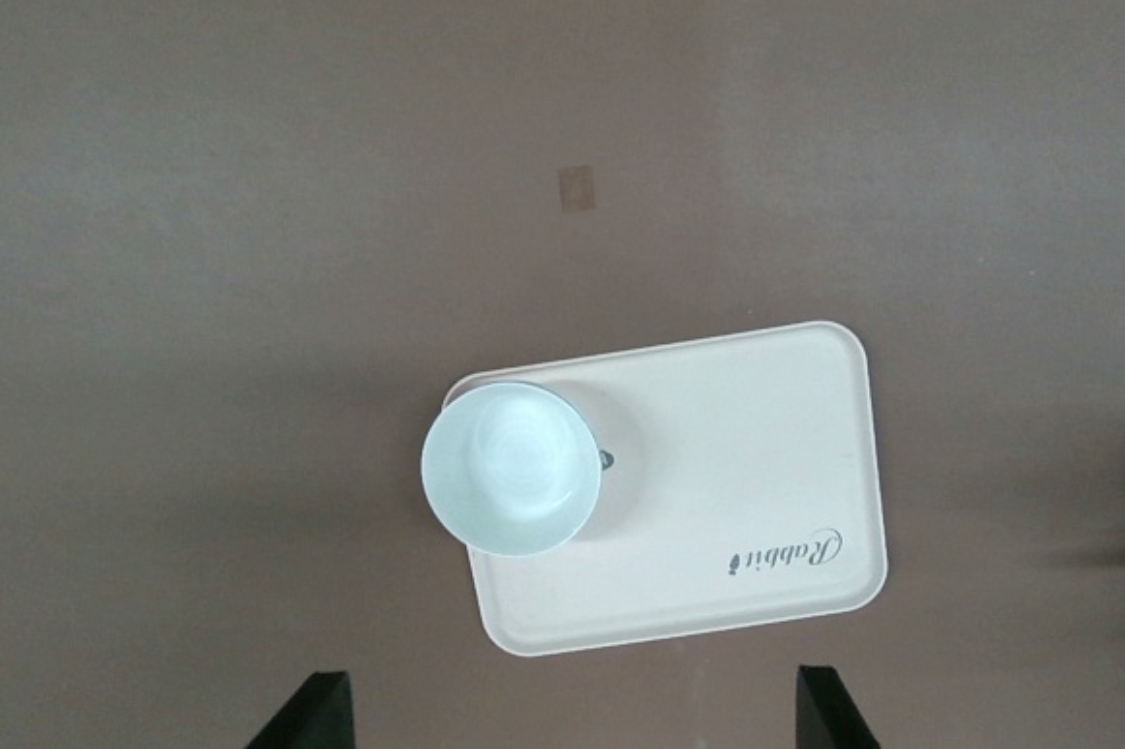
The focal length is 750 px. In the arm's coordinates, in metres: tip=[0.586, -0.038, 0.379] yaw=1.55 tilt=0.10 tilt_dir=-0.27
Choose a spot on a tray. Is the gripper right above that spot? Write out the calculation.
Tray: pixel (738, 517)
Going straight down, the gripper lands at: (624, 386)
Error right in the picture ≈ 0.083 m
Error up in the picture ≈ -0.099 m
Picture right, in the arm's axes = (cos(yaw), sin(yaw)) = (cos(1.55), sin(1.55)) = (0.021, 1.000)
Picture up, in the arm's axes = (-sin(yaw), cos(yaw)) = (-1.000, 0.021)
Move = error right × picture right + error up × picture up = 0.083 × (0.021, 1.000) + (-0.099) × (-1.000, 0.021) = (0.101, 0.081) m
New position = tip + move = (0.586, -0.038) + (0.101, 0.081) = (0.687, 0.043) m
Distance to move = √(0.101² + 0.081²) = 0.129 m
Lined up (within 0.02 m)? 0.129 ≥ 0.02, so no
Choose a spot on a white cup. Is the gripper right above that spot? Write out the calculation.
White cup: pixel (514, 463)
Going straight down, the gripper lands at: (624, 386)
Error right in the picture ≈ -0.079 m
Error up in the picture ≈ -0.051 m
Picture right, in the arm's axes = (cos(yaw), sin(yaw)) = (cos(1.55), sin(1.55)) = (0.021, 1.000)
Picture up, in the arm's axes = (-sin(yaw), cos(yaw)) = (-1.000, 0.021)
Move = error right × picture right + error up × picture up = -0.079 × (0.021, 1.000) + (-0.051) × (-1.000, 0.021) = (0.049, -0.080) m
New position = tip + move = (0.586, -0.038) + (0.049, -0.080) = (0.635, -0.118) m
Distance to move = √(0.049² + (-0.080)²) = 0.094 m
Lined up (within 0.02 m)? 0.094 ≥ 0.02, so no
